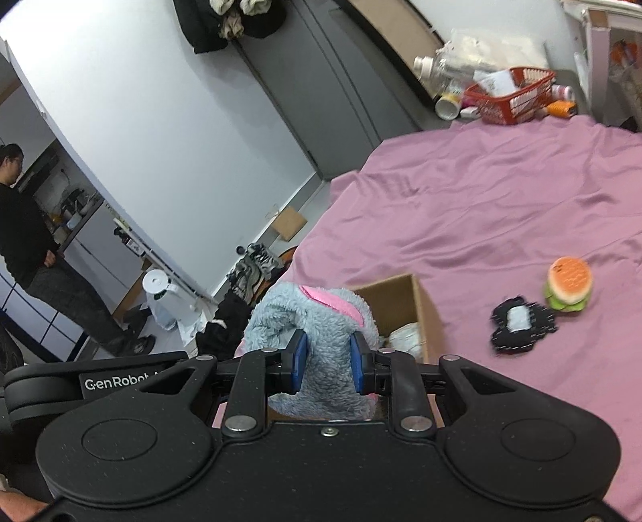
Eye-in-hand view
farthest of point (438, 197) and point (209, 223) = Point (209, 223).
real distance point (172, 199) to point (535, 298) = 1266 millimetres.
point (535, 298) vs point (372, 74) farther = Point (372, 74).
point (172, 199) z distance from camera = 1119 millimetres.
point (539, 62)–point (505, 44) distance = 123 millimetres.
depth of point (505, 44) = 571 millimetres.
